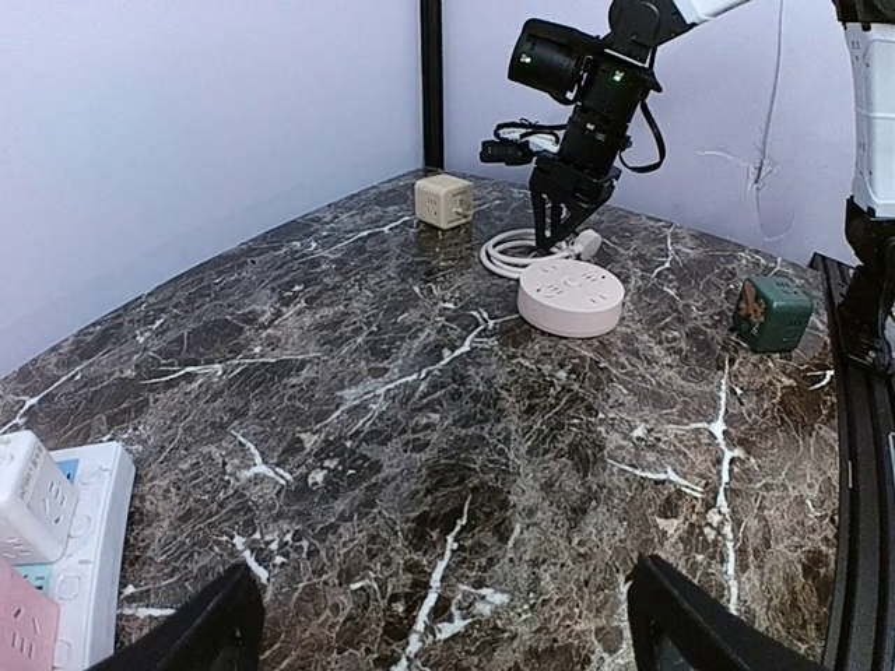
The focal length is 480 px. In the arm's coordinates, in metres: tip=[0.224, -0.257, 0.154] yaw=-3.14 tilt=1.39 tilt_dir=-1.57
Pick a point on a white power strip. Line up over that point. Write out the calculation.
White power strip: pixel (79, 580)
Where the gripper would land: below the picture
Offset right in the picture: about -0.199 m
Offset up in the picture: about 0.034 m
Picture right, in the arm's axes = (cos(yaw), sin(yaw)) = (cos(-3.14), sin(-3.14)) = (-1.000, -0.002)
Picture up, in the arm's axes = (-sin(yaw), cos(yaw)) = (0.002, -1.000)
Move = offset right * picture right + offset up * picture up = -0.199 * (-1.000, -0.002) + 0.034 * (0.002, -1.000) = (0.199, -0.034) m
Goal = tip + move = (0.224, -0.257) + (0.199, -0.034) = (0.423, -0.291) m
Distance to move = sqrt(0.199^2 + (-0.034)^2) = 0.202 m
Lined up before moving (within 0.02 m)? 0.202 >= 0.02, so no
